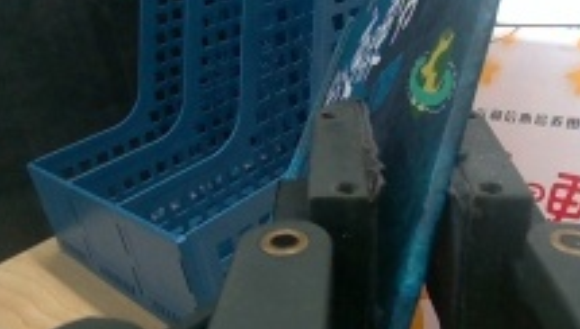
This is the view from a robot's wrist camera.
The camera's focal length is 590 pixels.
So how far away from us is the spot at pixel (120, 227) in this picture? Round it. I'd estimate 42 cm.
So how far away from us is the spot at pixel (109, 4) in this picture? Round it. I'd estimate 132 cm.
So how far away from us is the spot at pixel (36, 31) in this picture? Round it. I'd estimate 124 cm.
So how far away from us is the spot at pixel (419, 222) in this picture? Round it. I'd estimate 8 cm.
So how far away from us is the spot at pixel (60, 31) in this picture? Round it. I'd estimate 127 cm.
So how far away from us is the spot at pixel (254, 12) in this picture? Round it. I'd estimate 47 cm.
